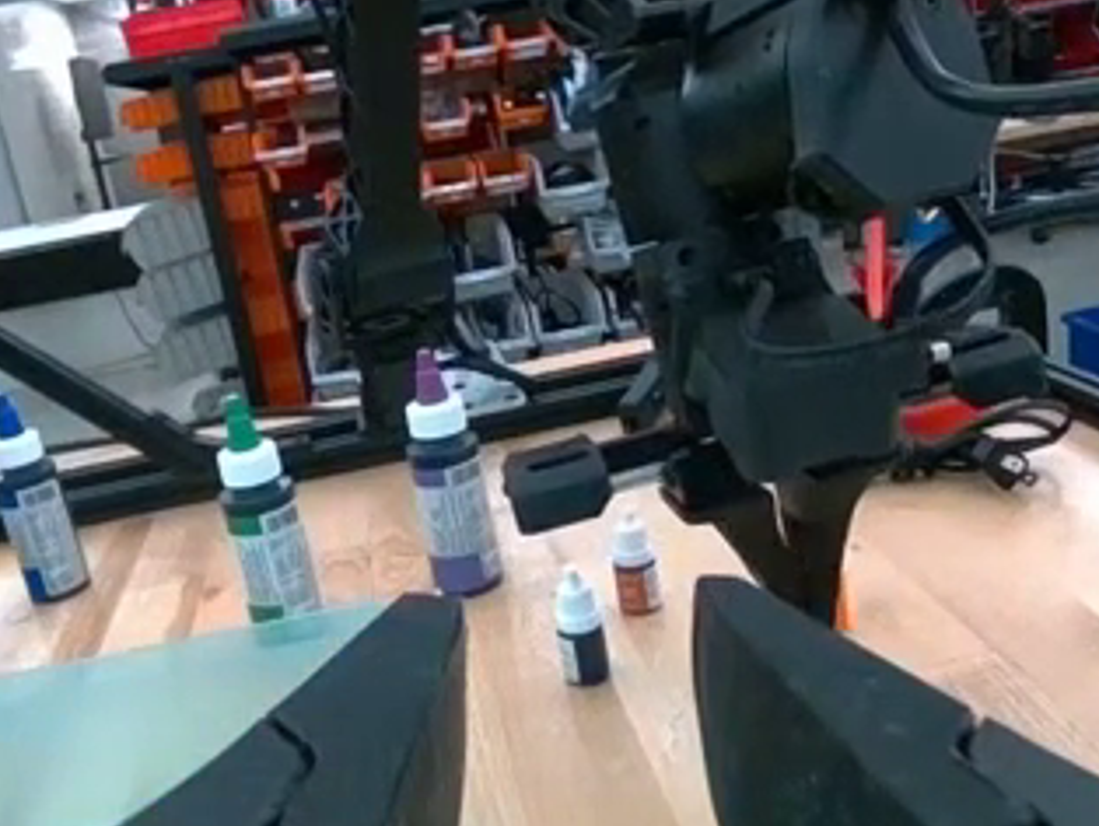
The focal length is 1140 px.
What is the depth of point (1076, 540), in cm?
49.3
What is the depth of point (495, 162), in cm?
249.9
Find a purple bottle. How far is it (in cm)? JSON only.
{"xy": [446, 449], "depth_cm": 53.5}
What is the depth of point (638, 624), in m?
0.49
